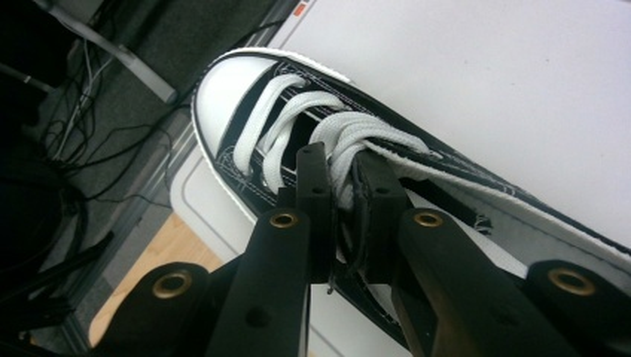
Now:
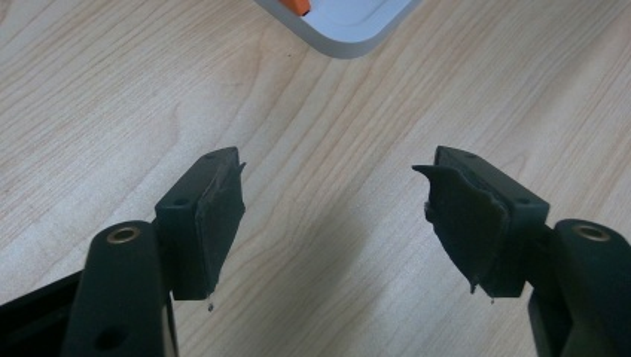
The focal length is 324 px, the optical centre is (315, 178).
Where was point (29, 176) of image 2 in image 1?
out of view
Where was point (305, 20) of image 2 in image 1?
out of view
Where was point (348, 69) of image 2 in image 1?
out of view
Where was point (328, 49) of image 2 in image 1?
out of view
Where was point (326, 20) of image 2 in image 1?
out of view
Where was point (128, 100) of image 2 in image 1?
out of view
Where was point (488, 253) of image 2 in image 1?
on the gripper
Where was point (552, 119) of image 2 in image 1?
out of view
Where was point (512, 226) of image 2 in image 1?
on the gripper
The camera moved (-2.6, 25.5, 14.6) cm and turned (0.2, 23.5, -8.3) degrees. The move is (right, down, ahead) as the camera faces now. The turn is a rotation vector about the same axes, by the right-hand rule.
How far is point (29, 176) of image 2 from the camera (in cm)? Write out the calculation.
Same point in image 1: out of view, so can't triangulate
Depth ≈ 13.1 cm
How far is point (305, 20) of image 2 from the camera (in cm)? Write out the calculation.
Same point in image 1: out of view, so can't triangulate
Depth ≈ 15.1 cm
